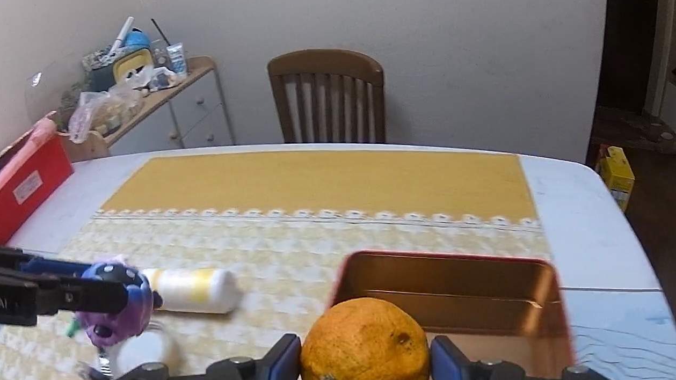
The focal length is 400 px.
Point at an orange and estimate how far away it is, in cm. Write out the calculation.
Position in the image: (365, 354)
Opposite edges: (300, 363), (429, 363)
Size in the image = 429 − 300 = 129 px
Physical size ≈ 4.1 cm
Depth = focal length × physical size / size in the image = 400 × 4.1 / 129 = 12.7 cm
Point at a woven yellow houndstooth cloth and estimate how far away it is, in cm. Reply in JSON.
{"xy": [284, 257], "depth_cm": 44.4}
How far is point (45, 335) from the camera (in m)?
0.373
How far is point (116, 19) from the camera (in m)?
1.026
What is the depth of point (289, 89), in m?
1.249
